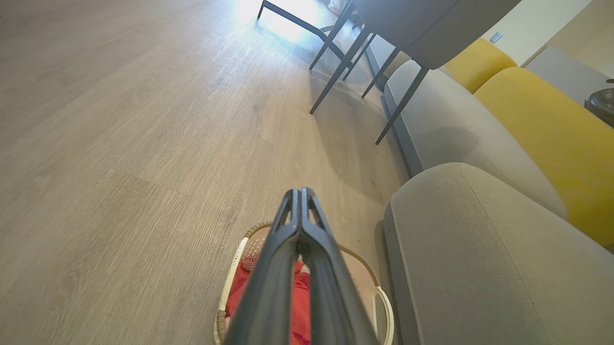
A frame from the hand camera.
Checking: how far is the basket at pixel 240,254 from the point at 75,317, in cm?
27.7
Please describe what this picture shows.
The picture shows a gripper above a basket holding red fabric on a wood-look floor, beside a grey upholstered sofa with yellow cushions and near a chair with thin dark legs.
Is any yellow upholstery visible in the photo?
Yes, yellow upholstery is visible.
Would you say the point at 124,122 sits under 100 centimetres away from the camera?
Yes
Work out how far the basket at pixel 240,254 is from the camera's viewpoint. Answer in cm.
36.8
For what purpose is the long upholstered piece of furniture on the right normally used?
Sitting and relaxing.
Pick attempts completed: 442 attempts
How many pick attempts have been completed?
A total of 442 pick attempts have been completed.
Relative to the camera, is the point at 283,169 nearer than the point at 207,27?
Yes
